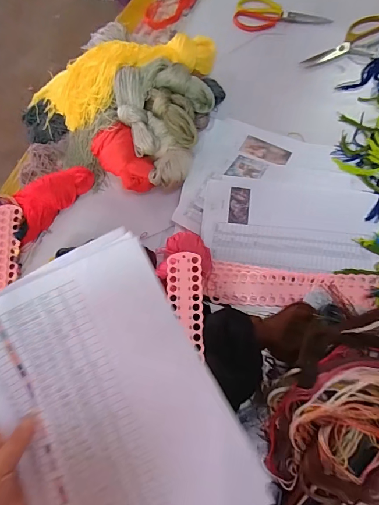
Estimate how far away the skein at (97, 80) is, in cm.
72.0
